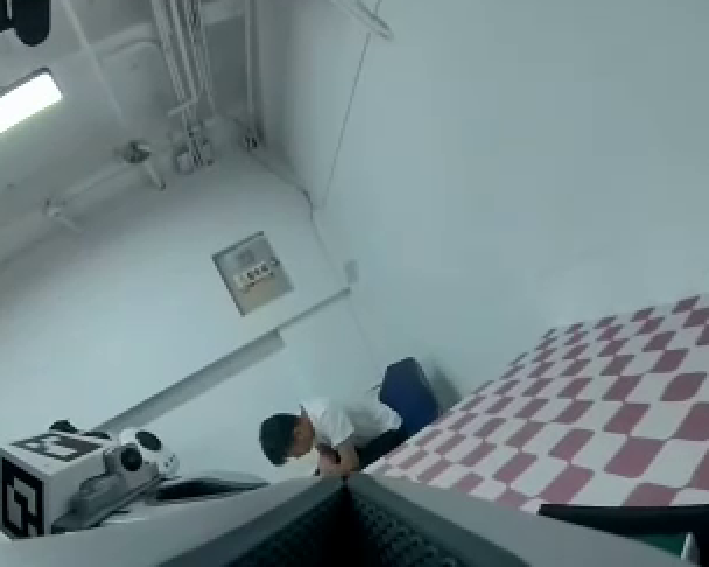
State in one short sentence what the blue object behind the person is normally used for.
It looks like a chair, which is normally used for sitting on.
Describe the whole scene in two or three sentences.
The view is tilted, showing a room with pale walls, pipes along the ceiling and a bright light at the upper left. A dark-haired person in a white top is leaning forward near a blue chair, beside a surface with a pink and white checkered pattern. At the lower left there is a white box with black square markers next to some black and white equipment.
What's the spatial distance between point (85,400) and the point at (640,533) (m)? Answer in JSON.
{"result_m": 3.13}
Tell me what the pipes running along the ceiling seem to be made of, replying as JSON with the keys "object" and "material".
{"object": "ceiling pipes", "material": "probably metal or plastic, painted a pale colour"}
